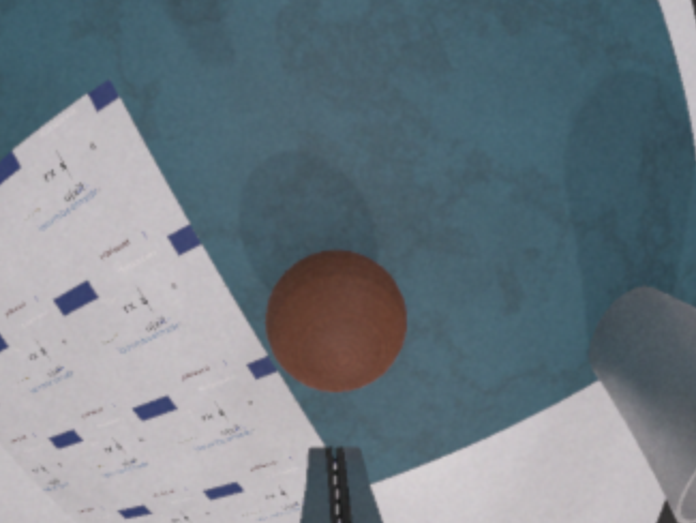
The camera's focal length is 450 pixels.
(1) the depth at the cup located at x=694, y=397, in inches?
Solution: roughly 5.7 in
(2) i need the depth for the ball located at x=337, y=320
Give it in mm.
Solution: roughly 151 mm
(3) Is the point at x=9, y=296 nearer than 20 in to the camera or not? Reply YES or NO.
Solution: YES
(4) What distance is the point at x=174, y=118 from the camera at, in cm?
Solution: roughly 17.0 cm
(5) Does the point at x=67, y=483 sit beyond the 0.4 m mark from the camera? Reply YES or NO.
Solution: NO
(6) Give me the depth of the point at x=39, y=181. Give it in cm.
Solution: roughly 17.0 cm
